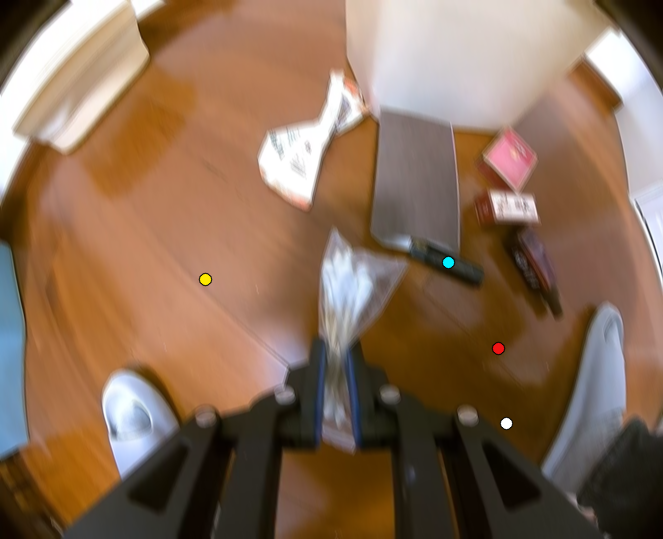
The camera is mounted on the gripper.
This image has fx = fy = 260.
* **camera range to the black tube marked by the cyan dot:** 21.8 cm
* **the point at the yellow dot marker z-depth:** 23.6 cm
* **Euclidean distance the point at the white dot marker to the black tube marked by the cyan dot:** 22.1 cm
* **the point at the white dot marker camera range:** 22.1 cm
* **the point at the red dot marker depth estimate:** 22.7 cm
